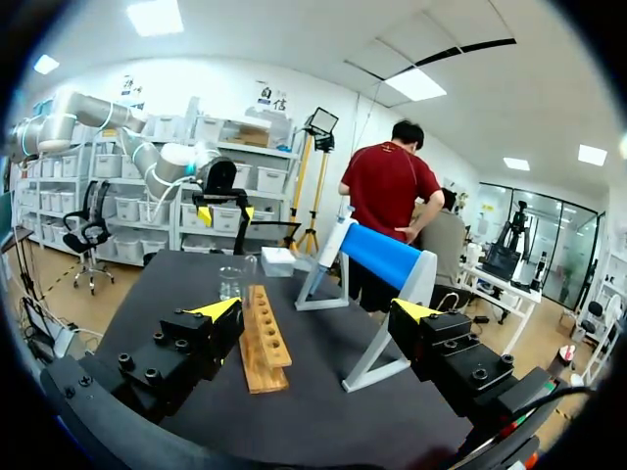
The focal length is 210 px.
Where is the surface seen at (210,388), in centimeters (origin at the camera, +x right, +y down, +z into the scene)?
(-17.8, 26.3, 23.1)

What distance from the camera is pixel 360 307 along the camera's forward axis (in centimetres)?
59.5

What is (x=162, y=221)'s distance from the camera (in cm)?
158.9

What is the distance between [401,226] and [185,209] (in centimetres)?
180.1

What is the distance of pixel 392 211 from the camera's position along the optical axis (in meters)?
1.08

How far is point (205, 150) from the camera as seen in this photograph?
0.52 metres

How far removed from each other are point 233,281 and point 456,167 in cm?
496.1

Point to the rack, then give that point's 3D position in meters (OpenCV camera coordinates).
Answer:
(263, 338), at (-0.090, 0.178, 0.298)

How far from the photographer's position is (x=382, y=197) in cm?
107.7

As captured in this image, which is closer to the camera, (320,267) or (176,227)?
(320,267)

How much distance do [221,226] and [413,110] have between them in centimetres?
313.8

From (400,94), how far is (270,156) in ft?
6.46

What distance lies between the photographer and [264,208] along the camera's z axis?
229.1 cm

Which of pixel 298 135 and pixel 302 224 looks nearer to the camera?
pixel 298 135

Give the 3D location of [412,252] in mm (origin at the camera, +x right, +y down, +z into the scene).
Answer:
(147, 35, 295)

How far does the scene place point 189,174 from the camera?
0.50 metres

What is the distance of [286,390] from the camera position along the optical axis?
27.3cm

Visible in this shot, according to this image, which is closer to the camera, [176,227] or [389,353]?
[389,353]
